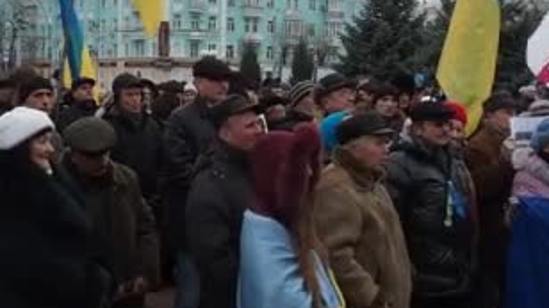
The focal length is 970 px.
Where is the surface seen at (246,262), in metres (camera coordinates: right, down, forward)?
(-0.11, 0.44, 4.00)

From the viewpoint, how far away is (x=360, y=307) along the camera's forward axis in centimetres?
442

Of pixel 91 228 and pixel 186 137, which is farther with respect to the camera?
pixel 186 137

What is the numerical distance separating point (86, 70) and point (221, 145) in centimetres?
500

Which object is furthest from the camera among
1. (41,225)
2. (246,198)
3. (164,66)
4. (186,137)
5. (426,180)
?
(164,66)

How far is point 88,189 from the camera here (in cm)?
482

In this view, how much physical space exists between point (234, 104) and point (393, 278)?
44.8 inches

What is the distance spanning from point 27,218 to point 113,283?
0.79 metres

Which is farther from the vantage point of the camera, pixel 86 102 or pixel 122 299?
pixel 86 102

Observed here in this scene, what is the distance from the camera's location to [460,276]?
5.49 metres

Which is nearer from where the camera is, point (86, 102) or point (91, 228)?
point (91, 228)

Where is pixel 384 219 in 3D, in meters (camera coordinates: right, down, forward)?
(0.53, 0.31, 4.68)

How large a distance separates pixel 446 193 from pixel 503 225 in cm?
112

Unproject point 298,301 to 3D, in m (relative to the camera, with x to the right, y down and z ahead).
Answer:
(0.09, 0.58, 3.84)

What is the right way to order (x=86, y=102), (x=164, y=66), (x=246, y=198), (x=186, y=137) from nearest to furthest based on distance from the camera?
(x=246, y=198) → (x=186, y=137) → (x=86, y=102) → (x=164, y=66)

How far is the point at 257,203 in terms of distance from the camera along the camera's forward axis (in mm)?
3938

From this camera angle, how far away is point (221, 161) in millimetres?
4686

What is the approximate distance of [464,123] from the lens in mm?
6245

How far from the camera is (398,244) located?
4741 millimetres

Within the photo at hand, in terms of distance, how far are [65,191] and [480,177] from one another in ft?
10.1

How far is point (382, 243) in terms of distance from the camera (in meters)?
4.60

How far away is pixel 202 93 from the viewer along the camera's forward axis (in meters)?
6.93

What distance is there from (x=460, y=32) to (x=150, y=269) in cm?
287
